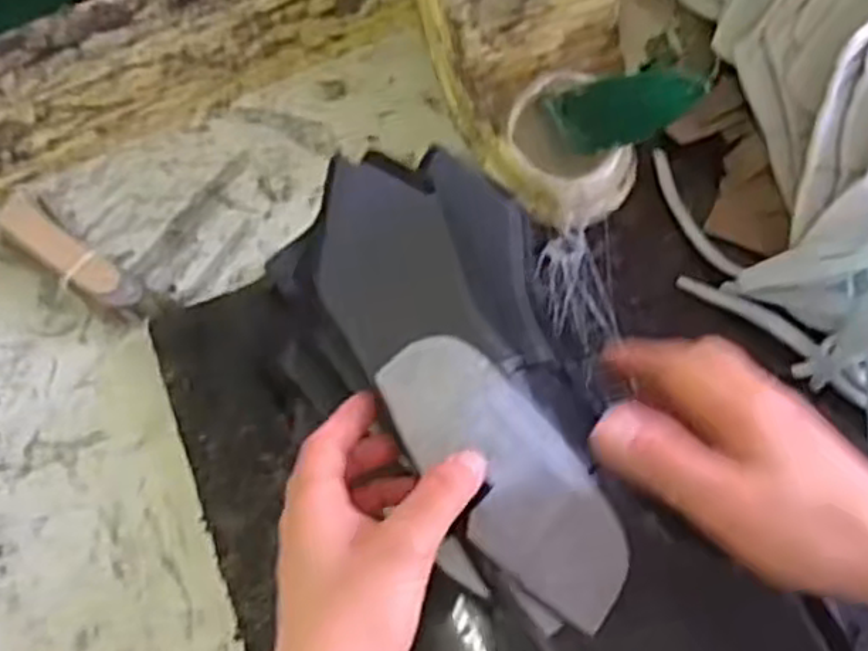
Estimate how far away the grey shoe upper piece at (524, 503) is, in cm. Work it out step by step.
Opposite edges: (404, 347), (610, 611)
Actual size ~ 14.6 cm
Size in the image = sqrt((610 - 404)**2 + (611 - 347)**2) = 335 px
Focal length ~ 900 px
Depth = focal length * actual size / size in the image = 900 * 14.6 / 335 = 39.2 cm
